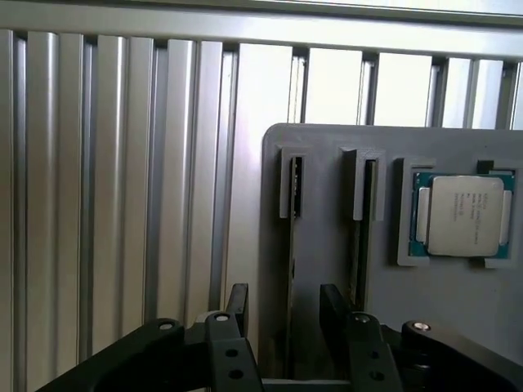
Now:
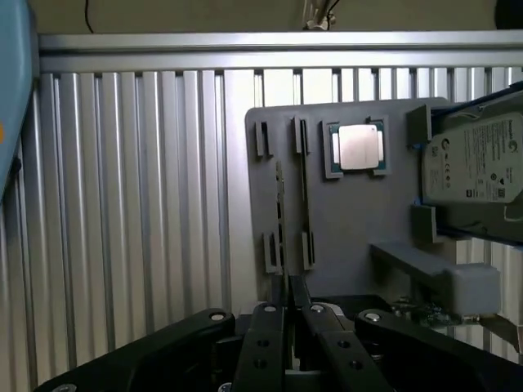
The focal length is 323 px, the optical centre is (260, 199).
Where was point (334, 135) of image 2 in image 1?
[423, 190]
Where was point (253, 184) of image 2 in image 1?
[267, 258]
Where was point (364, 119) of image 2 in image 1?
[480, 164]
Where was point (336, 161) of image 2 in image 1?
[420, 237]
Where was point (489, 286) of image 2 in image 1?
out of view
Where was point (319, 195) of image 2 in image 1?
[380, 287]
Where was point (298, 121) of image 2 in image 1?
[362, 161]
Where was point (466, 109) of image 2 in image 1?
out of view
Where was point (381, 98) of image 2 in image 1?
[508, 125]
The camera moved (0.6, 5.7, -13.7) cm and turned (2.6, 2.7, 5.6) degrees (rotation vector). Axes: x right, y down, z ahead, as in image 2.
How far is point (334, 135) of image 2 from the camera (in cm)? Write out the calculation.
Same point in image 1: (423, 190)
Lens distortion: small
Corrected for the turn = (423, 190) rotated by (-2.6, -2.7, -5.6) degrees = (403, 190)
Disparity in x = 403 − 334 = 69 px
Pixels from centre = 403 − 260 = 143 px
Depth = (focal length × move right − pixels from centre × move ahead) ÷ disparity = (323 × 0.6 − 143 × (-13.7)) ÷ 69 = (193.8 − (-1959.1)) ÷ 69 = 2152.9 ÷ 69 = 31.2 cm
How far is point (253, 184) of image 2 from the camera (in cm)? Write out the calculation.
Same point in image 1: (267, 258)
Lens distortion: small
Corrected for the turn = (267, 258) rotated by (-2.6, -2.7, -5.6) degrees = (258, 273)
Disparity in y = 273 − 184 = 89 px
Pixels from centre = 273 − 199 = 74 px
Depth = (focal length × move down − pixels from centre × move ahead) ÷ disparity = (323 × 5.7 − 74 × (-13.7)) ÷ 89 = (1841.1 − (-1013.8)) ÷ 89 = 2854.9 ÷ 89 = 32.1 cm
